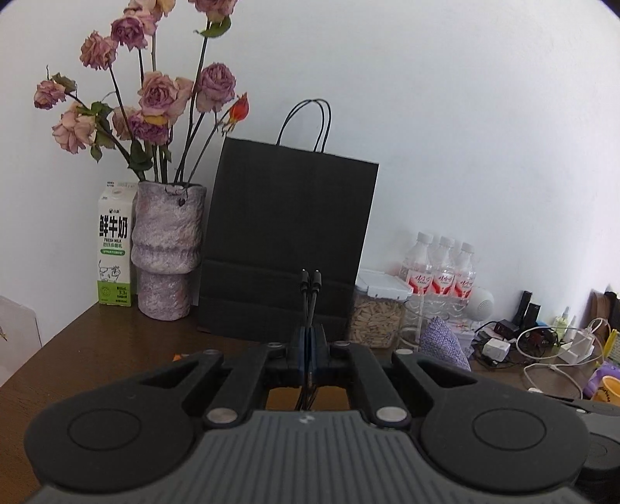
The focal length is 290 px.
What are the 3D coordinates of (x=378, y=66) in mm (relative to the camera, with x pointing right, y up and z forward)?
(149, 407, 500)

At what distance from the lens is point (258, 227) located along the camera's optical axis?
453 millimetres

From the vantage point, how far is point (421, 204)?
0.580m

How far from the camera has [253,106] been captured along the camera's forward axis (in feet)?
1.645

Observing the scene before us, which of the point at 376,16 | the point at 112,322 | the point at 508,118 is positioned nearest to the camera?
the point at 112,322

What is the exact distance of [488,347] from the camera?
1.771 ft

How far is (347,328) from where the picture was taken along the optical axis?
52.1cm

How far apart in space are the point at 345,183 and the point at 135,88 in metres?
0.491

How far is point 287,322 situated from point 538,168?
2.528 feet

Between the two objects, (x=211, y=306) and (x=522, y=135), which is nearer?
(x=211, y=306)

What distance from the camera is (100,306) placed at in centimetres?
45.5

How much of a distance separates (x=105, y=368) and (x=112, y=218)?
267 millimetres

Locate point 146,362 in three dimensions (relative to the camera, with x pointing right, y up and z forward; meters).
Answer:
(-0.233, -0.148, 0.353)

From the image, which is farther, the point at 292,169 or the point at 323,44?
the point at 323,44

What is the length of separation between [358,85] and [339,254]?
1.151 ft

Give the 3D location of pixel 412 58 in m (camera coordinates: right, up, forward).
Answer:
(0.232, 0.444, 0.499)

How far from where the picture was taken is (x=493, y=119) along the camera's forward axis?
54.5cm

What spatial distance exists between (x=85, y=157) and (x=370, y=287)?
672 mm

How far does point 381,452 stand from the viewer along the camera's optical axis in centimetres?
4.6

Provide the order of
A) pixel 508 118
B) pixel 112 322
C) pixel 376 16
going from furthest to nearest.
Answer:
pixel 508 118 > pixel 376 16 > pixel 112 322

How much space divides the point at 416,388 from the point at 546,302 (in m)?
0.970

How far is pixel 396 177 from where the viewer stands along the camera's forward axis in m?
0.562

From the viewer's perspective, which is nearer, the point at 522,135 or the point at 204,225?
the point at 204,225
